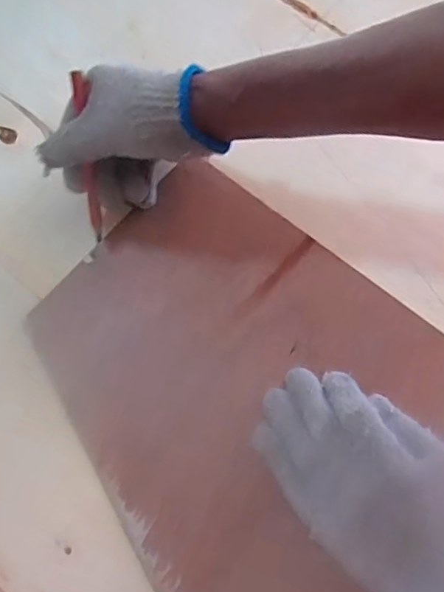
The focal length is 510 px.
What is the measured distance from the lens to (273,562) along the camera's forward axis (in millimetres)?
350

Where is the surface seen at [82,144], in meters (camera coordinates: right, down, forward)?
(-0.101, -0.109, 0.374)

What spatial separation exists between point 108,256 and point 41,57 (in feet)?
0.70

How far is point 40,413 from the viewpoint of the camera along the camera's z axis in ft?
1.30

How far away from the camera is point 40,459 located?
38.0cm

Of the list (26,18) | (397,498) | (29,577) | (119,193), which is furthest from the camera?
(26,18)

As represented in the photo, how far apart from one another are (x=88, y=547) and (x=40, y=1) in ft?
1.63

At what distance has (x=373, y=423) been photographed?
1.113 feet

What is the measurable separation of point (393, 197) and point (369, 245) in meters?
0.04

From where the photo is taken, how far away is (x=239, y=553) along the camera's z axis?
1.157ft

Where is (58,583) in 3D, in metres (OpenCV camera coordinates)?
(-0.113, 0.198, 0.351)

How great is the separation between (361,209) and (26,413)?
31.8cm

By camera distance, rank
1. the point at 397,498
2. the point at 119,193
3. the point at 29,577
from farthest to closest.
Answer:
1. the point at 119,193
2. the point at 29,577
3. the point at 397,498

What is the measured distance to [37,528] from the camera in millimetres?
361

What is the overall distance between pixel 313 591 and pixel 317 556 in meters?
0.02

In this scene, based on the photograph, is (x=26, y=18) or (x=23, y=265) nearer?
(x=23, y=265)

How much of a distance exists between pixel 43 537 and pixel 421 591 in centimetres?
25.1

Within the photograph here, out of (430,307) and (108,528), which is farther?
(430,307)

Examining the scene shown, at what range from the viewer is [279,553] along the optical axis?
35.2 cm

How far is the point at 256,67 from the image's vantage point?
33.9 centimetres

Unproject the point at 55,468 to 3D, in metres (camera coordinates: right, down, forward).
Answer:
(-0.123, 0.128, 0.379)

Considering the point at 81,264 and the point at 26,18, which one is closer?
the point at 81,264

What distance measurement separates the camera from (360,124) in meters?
0.36
